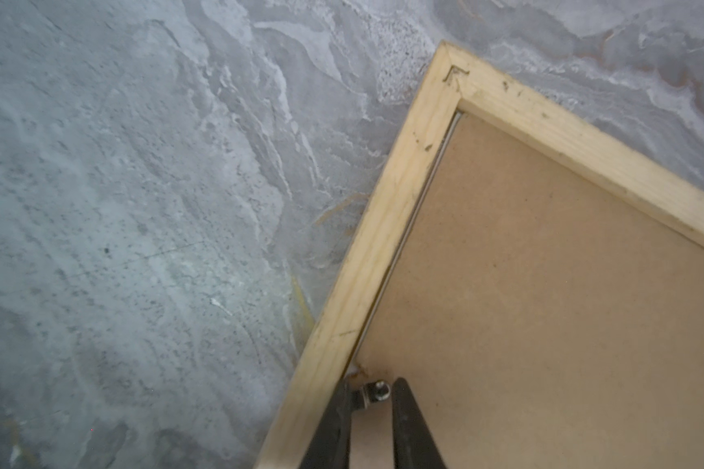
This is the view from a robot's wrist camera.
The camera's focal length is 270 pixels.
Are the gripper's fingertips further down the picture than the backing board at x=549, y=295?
yes

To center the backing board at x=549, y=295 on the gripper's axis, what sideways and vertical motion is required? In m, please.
right by 0.07 m / up by 0.02 m

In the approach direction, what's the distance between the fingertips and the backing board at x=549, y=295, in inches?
1 in

